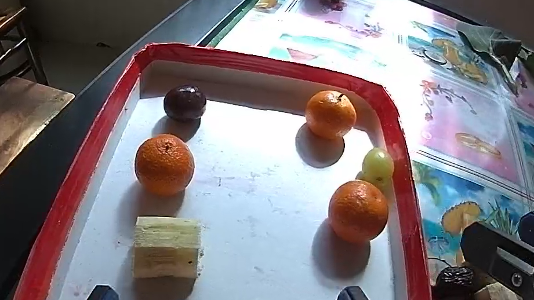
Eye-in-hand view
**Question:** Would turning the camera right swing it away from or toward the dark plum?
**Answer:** Away from

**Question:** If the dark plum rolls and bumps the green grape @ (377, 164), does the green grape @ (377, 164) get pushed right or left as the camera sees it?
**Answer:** Right

